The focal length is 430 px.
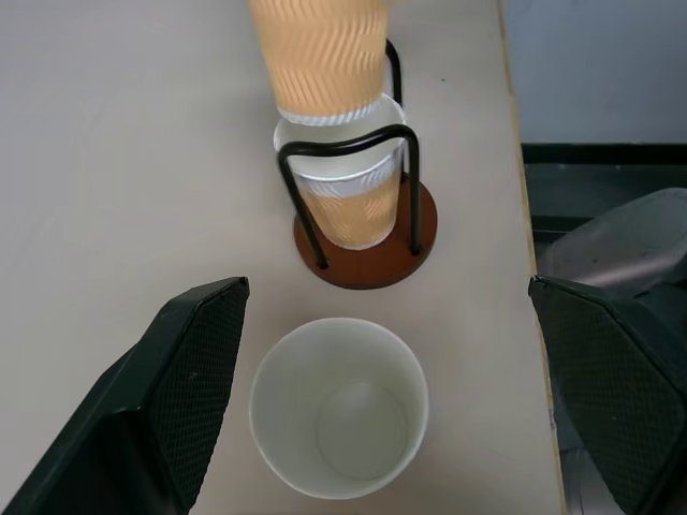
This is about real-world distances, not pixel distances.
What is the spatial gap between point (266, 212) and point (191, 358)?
0.871 ft

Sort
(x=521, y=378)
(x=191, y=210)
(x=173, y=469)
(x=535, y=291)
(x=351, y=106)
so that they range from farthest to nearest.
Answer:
(x=191, y=210) → (x=521, y=378) → (x=351, y=106) → (x=535, y=291) → (x=173, y=469)

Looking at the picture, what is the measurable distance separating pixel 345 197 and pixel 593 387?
15.9 cm

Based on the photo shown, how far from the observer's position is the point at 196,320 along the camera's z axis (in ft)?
0.243

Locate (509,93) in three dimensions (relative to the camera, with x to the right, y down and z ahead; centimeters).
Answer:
(13.9, -13.9, 35.2)

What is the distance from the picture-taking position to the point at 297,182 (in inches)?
8.52

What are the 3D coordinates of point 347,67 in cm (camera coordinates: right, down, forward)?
(0.1, -7.4, 16.3)

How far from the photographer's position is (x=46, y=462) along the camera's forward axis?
54 mm

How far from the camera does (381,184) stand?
0.720ft

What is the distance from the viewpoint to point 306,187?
21.7 centimetres

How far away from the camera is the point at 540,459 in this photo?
23.0 cm

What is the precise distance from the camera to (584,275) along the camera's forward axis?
1.382ft

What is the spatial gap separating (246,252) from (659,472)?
282 millimetres

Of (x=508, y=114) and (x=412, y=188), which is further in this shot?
(x=508, y=114)

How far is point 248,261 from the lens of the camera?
0.311 m

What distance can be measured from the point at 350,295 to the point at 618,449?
0.221m

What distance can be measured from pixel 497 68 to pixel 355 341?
0.288m

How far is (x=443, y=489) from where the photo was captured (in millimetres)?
227

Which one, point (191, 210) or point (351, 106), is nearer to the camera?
point (351, 106)

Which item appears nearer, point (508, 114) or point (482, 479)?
point (482, 479)

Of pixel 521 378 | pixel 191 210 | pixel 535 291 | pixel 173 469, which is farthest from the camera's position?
pixel 191 210

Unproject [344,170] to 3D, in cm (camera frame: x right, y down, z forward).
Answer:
(0.0, -4.3, 20.3)

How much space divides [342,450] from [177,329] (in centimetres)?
19.7
